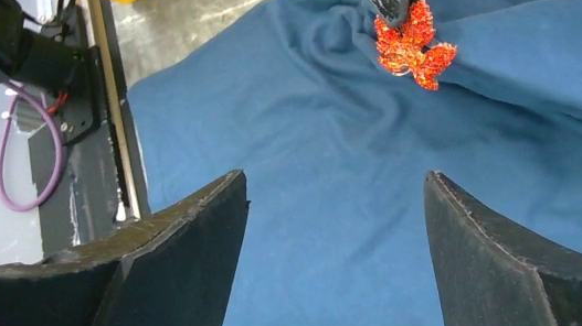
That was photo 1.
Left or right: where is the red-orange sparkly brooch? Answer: Right.
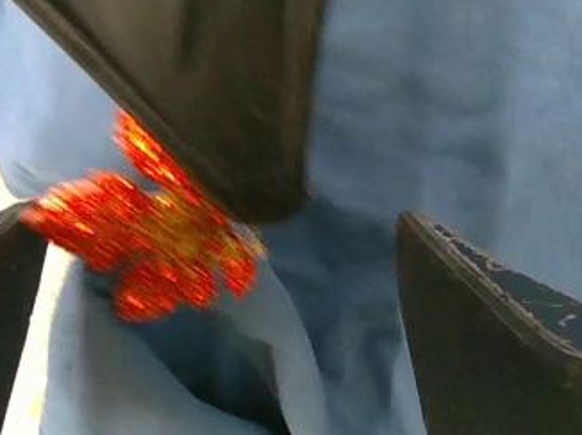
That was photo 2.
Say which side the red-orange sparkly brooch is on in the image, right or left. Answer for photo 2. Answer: Left.
